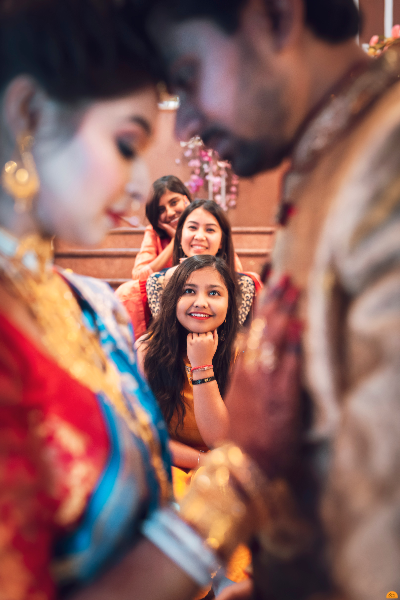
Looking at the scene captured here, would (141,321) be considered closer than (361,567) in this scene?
No

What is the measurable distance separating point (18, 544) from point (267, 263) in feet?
1.41

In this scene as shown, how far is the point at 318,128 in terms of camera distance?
0.51m

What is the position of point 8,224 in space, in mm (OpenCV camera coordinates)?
(-238, -93, 532)

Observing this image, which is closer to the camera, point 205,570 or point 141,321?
point 205,570

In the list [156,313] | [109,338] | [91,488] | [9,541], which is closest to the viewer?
[9,541]

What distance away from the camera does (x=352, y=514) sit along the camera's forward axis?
16.6 inches

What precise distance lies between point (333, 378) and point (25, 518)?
33 cm

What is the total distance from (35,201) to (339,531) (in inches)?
19.8

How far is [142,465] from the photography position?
55 centimetres

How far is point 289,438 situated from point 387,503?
116 mm

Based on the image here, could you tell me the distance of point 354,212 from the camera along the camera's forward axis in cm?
43

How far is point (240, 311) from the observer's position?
1.72 m

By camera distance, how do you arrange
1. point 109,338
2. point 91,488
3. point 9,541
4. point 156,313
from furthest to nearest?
1. point 156,313
2. point 109,338
3. point 91,488
4. point 9,541

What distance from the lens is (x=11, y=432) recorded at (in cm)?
41

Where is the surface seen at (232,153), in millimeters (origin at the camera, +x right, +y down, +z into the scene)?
(44, -200, 586)

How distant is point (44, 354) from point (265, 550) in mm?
358

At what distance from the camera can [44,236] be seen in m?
0.57

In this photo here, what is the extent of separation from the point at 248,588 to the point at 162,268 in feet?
5.23

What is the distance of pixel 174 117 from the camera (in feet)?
2.11

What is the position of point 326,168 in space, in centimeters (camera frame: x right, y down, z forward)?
(15, -15, 49)

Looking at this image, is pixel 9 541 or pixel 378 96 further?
pixel 378 96

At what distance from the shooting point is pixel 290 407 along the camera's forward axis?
1.58 feet
